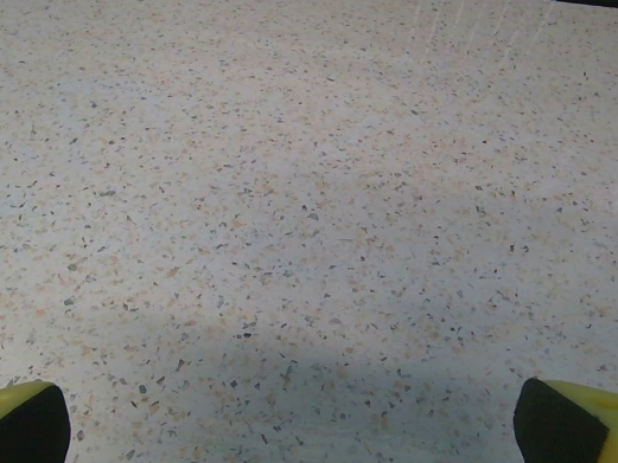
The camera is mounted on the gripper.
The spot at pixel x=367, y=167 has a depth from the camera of 250 mm.
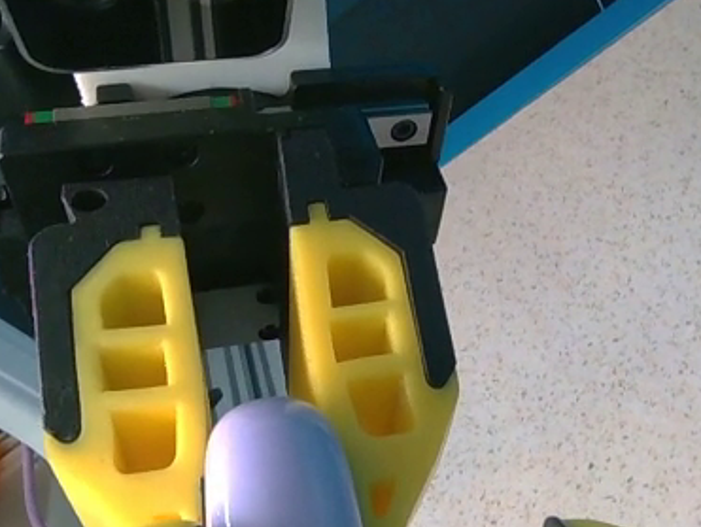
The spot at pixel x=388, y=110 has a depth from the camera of 159 mm.
